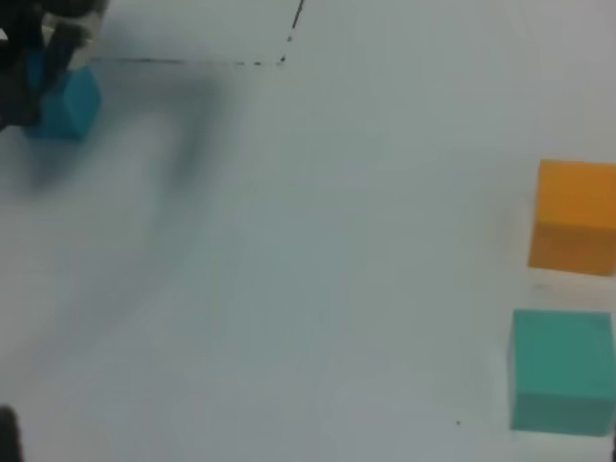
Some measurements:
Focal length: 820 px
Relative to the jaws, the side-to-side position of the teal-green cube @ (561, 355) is 121 millimetres right.
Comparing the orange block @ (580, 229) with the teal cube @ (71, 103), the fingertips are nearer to the orange block.
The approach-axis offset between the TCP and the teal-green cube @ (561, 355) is 198 millimetres.
